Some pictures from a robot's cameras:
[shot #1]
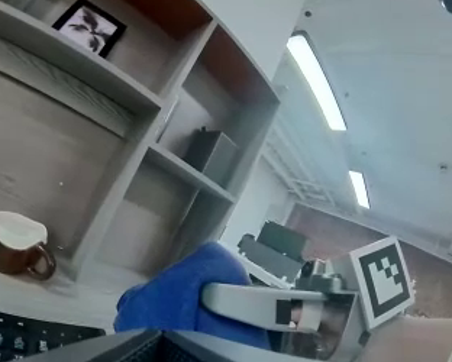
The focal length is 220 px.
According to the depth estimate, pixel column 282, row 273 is 2.45 metres from the camera.
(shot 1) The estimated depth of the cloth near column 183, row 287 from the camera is 0.17 metres.
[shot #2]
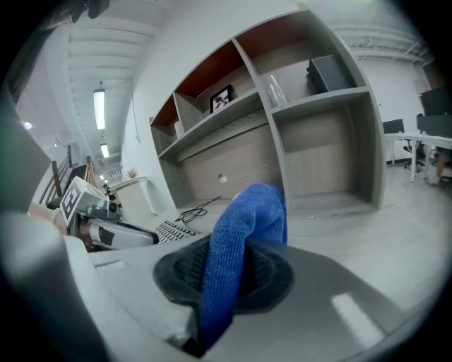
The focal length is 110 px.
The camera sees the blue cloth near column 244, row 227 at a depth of 0.08 metres.
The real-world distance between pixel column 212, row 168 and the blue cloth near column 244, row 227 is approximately 0.49 metres.
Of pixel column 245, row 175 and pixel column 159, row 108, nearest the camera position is pixel column 245, row 175.
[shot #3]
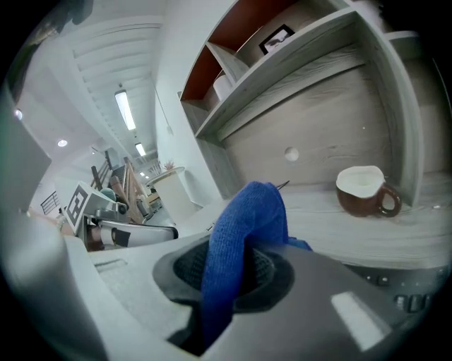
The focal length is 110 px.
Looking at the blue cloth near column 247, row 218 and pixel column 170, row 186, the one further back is pixel column 170, row 186.
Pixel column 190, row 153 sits 1.11 metres from the camera.
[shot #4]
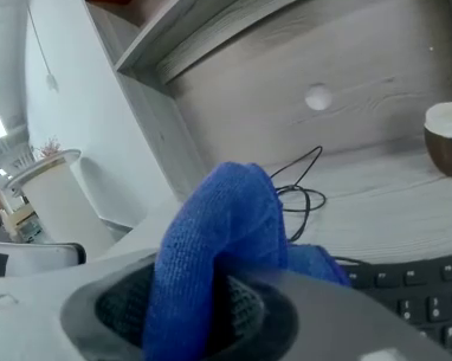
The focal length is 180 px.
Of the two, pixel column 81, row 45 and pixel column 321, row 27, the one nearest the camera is pixel column 321, row 27.
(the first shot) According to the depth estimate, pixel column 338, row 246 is 4.58 metres from the camera.
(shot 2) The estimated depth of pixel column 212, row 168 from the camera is 0.55 metres.
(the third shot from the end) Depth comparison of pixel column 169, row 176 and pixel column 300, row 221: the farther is pixel column 169, row 176.
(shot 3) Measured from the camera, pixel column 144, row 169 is 3.33 metres away.
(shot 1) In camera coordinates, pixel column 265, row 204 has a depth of 5.32 metres.
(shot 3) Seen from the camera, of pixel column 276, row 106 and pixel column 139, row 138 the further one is pixel column 139, row 138.
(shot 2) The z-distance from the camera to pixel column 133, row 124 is 1.26 metres.
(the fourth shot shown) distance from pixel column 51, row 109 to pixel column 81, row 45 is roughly 0.97 metres
